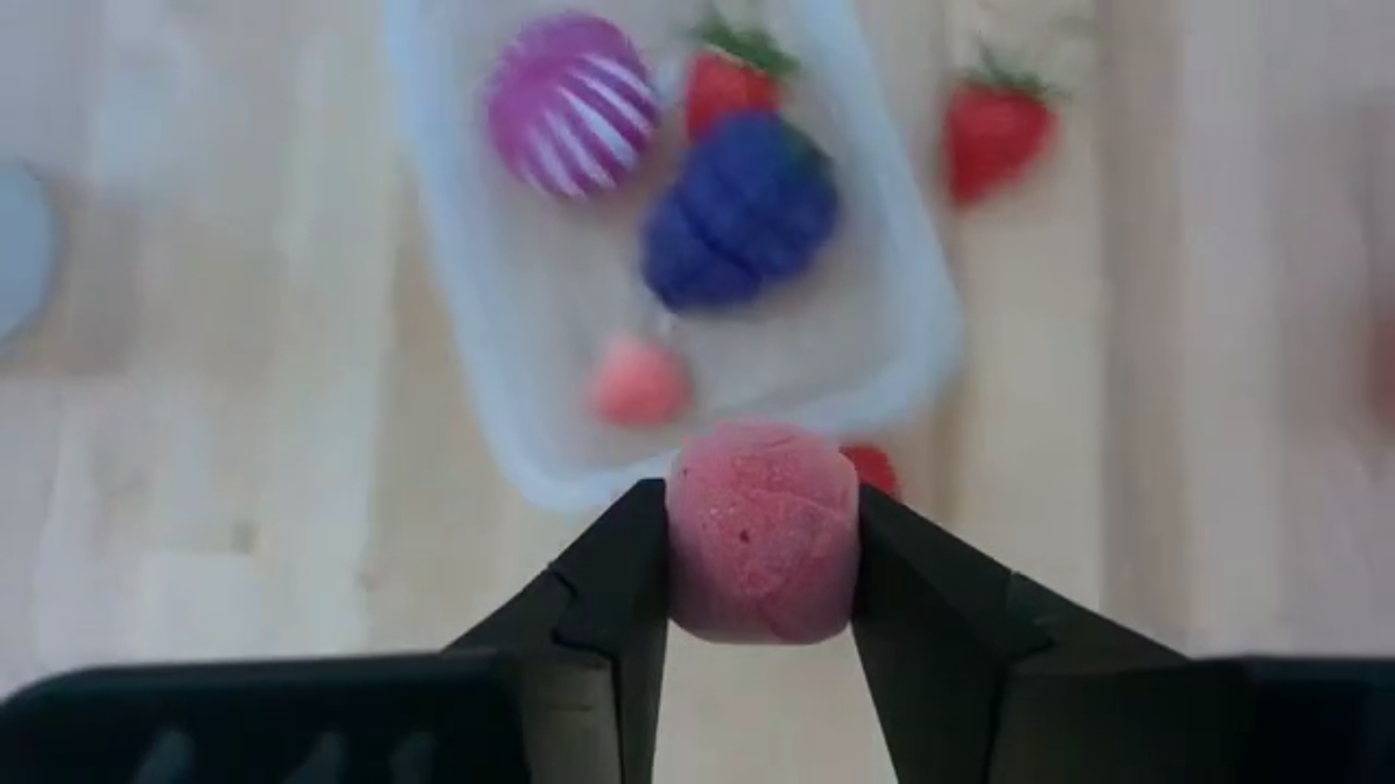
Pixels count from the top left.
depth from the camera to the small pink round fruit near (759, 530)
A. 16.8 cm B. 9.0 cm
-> B
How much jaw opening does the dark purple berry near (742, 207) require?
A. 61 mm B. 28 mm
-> A
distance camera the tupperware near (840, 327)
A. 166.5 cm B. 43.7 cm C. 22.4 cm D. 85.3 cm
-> C
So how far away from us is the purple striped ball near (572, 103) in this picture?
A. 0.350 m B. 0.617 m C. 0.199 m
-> C
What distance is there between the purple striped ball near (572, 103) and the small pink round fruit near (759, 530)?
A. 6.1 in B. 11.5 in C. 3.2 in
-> A
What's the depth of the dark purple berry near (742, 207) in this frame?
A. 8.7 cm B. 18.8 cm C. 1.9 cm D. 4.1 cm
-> B
